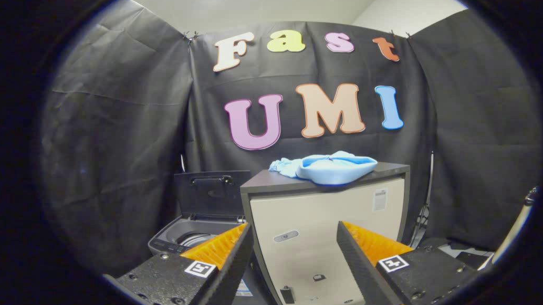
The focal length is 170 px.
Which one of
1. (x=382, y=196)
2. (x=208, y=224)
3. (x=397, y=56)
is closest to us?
(x=382, y=196)

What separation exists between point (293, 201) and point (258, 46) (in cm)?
95.7

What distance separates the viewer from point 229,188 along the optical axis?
2.042 ft

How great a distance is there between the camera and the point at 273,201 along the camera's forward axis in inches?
12.63

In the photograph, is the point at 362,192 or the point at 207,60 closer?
the point at 362,192

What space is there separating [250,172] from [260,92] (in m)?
0.473

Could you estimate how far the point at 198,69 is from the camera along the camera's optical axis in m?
0.831

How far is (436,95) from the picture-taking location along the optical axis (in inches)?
26.62

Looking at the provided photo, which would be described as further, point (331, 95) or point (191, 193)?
point (331, 95)

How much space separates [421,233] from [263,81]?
1734 millimetres

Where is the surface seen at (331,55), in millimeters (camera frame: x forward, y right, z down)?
(782, 311, -631)

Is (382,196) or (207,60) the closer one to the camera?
(382,196)

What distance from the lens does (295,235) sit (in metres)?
0.318

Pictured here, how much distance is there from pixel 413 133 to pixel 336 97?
20.89 inches

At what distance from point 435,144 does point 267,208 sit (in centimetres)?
117.5

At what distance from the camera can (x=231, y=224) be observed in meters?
0.579

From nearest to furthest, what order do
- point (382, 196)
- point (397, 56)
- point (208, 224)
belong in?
point (382, 196), point (208, 224), point (397, 56)

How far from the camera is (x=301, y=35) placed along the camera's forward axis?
0.796 meters

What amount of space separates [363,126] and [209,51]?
3.352 ft

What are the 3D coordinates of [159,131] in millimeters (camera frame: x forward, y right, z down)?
(654, -512, -109)

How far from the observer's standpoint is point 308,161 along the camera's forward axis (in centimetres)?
34.3

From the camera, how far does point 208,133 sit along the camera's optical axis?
0.864m

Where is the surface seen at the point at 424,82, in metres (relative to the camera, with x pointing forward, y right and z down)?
(0.724, 1.009, -0.571)
